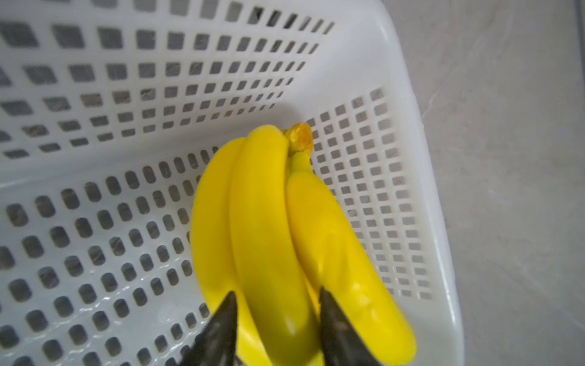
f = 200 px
> Please report the left/right offset of the white basket seen at (95, 221) from the gripper. Use centimeters.
It's 10.0 centimeters to the left.
> What is the remaining forward travel for the fingers to reach the white basket seen at (95, 221) in centimeters?
2.5 centimeters more.
> To aim straight at the white basket seen at (95, 221), how far up or down in the gripper's own frame should the gripper travel in centimeters?
Shift 2.2 centimeters up to line up.
